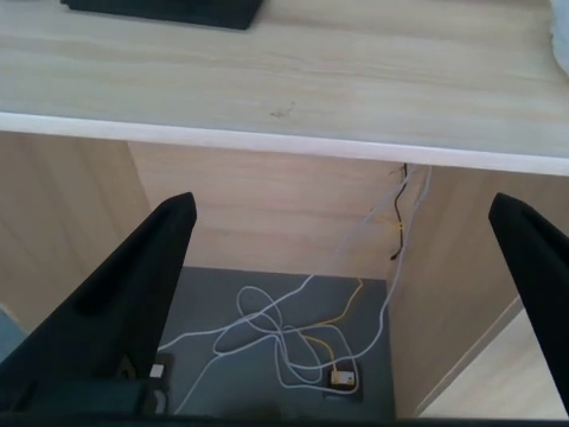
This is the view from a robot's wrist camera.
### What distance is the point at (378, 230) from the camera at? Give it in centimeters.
It's roughly 107.0 centimeters from the lens.

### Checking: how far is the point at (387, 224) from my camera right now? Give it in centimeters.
105.0 centimeters.

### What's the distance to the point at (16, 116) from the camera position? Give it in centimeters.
Roughly 30.8 centimeters from the viewpoint.

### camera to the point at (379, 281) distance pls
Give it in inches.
About 48.8 inches.

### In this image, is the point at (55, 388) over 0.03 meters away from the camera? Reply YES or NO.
YES.

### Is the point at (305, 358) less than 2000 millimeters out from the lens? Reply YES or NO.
YES.

